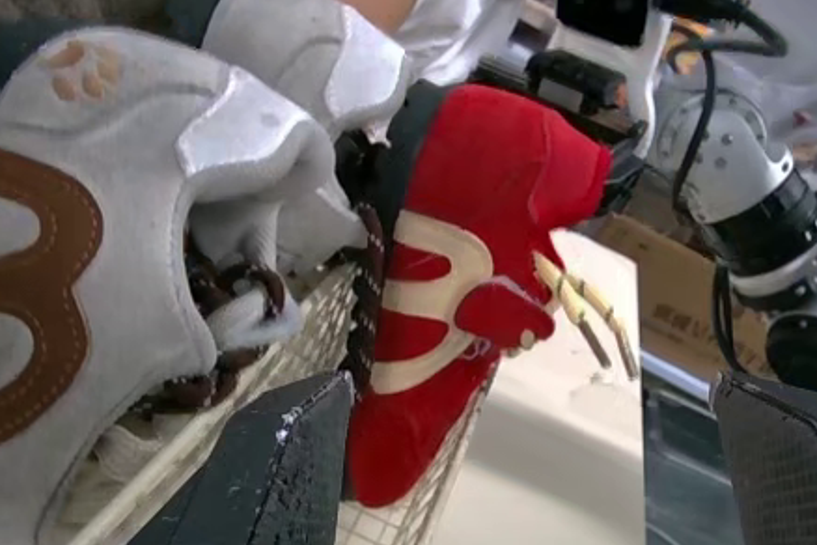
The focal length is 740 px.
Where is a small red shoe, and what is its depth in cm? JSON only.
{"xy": [498, 174], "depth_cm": 22.2}
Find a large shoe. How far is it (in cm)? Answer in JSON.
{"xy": [77, 150], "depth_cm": 14.4}
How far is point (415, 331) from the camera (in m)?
0.241
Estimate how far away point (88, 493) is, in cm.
16.2
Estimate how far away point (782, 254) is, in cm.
41.7
